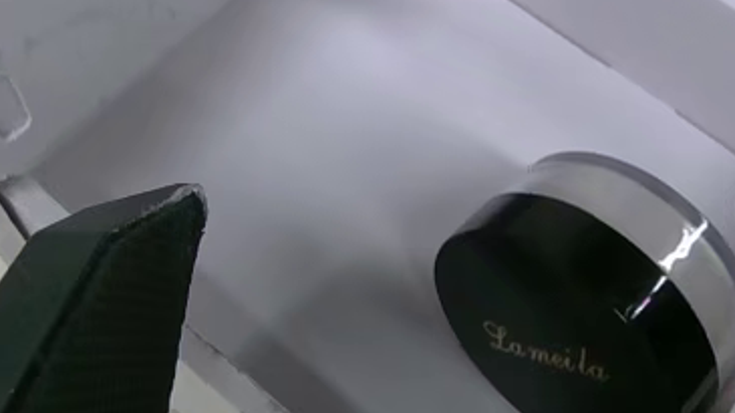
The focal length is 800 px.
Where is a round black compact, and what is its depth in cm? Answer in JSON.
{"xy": [591, 291], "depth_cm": 13.1}
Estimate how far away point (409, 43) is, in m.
0.221
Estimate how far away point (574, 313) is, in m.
0.134
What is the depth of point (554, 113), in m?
0.212
